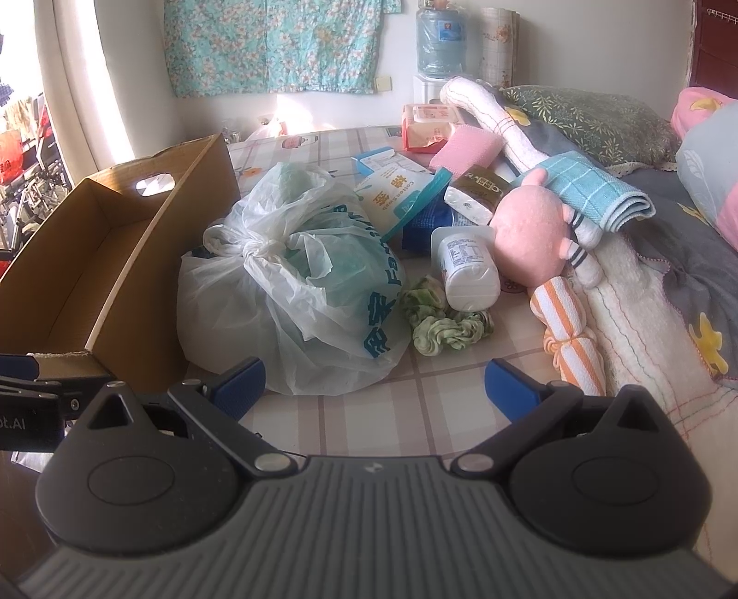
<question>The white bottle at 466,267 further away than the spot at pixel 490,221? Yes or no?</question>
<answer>No</answer>
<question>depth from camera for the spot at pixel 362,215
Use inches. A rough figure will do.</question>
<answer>12 inches</answer>
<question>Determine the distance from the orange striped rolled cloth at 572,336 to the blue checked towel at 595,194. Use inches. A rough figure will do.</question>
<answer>6 inches</answer>
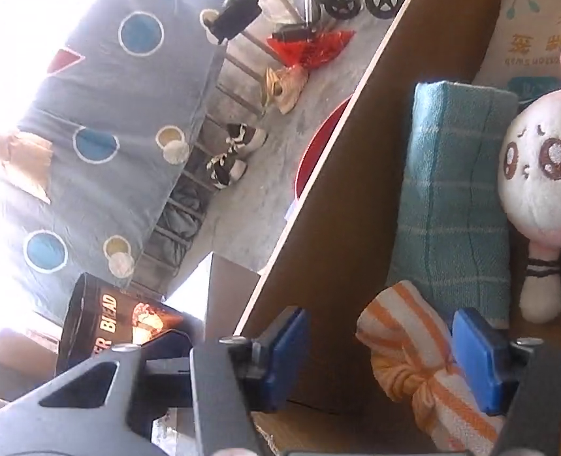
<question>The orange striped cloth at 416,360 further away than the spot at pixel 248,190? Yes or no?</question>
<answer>No</answer>
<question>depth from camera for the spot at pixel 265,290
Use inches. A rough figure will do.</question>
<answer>12 inches</answer>
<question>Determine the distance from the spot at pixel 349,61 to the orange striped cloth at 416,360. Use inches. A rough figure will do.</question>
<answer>70 inches</answer>
